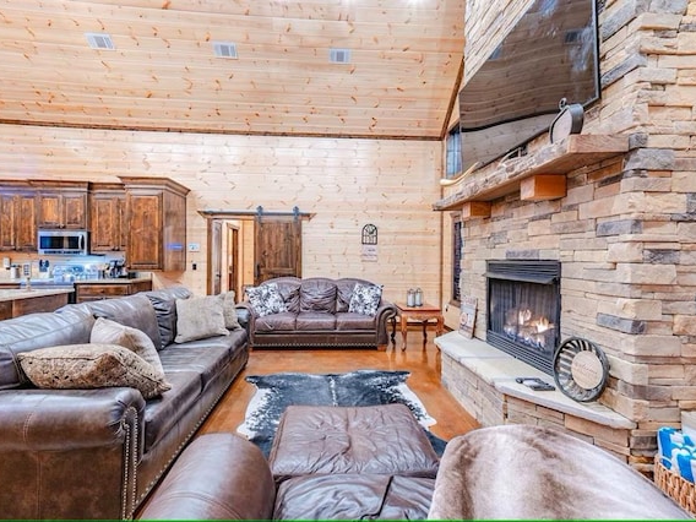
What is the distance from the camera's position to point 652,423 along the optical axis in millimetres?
1914

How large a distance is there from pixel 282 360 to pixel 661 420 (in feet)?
11.8

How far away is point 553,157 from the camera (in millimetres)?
2046

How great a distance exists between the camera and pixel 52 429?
147cm

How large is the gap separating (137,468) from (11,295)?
352 centimetres

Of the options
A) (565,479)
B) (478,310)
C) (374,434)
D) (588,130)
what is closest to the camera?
(565,479)

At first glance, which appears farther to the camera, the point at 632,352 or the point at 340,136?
the point at 340,136

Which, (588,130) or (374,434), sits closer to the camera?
(374,434)

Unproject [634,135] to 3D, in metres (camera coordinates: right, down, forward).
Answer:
(1.42, -0.63, 1.91)

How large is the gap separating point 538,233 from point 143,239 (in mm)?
5328

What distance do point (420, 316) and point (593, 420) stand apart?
313 cm

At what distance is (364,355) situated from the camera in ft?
15.9

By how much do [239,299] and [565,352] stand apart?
7.18m

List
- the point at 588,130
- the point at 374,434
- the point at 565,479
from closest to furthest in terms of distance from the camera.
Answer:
the point at 565,479 → the point at 374,434 → the point at 588,130

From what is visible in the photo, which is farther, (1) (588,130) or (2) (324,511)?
(1) (588,130)

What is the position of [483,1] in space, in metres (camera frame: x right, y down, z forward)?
(1.28, -2.46, 3.60)

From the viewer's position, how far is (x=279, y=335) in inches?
199

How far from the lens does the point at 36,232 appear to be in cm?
566

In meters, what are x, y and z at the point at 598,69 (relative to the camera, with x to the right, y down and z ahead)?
(1.38, -1.06, 2.11)

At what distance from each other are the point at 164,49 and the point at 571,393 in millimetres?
5841

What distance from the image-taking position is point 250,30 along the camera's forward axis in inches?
187

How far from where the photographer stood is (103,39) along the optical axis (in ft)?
15.6

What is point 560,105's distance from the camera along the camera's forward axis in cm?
235
